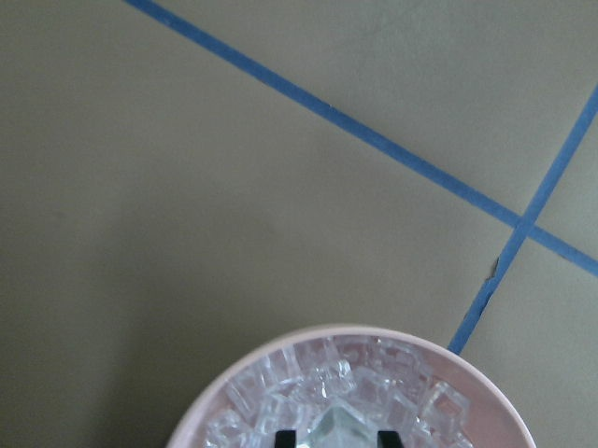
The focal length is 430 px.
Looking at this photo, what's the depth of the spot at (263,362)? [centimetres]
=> 25.1 cm.
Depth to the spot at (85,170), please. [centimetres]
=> 30.2 cm.
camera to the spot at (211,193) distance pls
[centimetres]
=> 30.5 cm.
